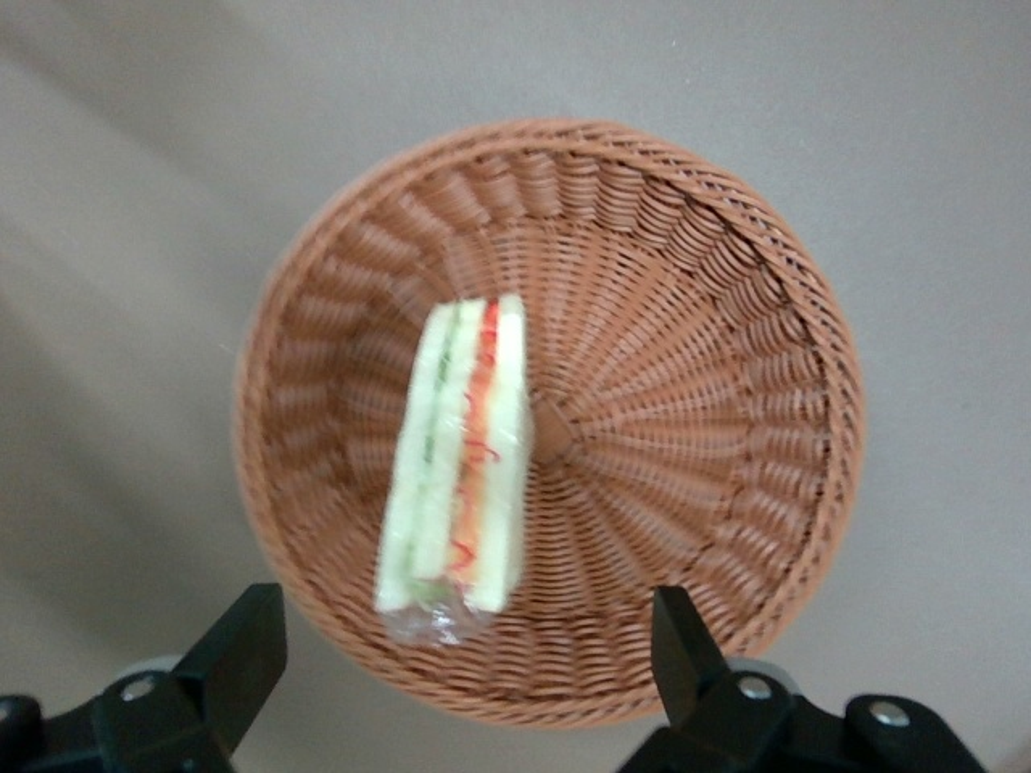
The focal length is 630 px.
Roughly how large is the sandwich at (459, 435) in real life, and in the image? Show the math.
True size ≈ 15.5 cm
Edge pixels: (444, 643), (469, 299)
Size in the image = √((469 - 444)² + (643 - 299)²) = 345 px
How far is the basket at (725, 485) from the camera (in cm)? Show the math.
True size ≈ 29.3 cm
Edge pixels: (280, 573), (817, 270)
Size in the image = √((817 - 280)² + (573 - 270)²) = 617 px
Depth = focal length × true size / size in the image = 630 × 29.3 / 617 = 29.9 cm
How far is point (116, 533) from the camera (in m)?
0.37
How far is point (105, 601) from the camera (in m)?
0.38
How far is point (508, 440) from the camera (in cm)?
26.1
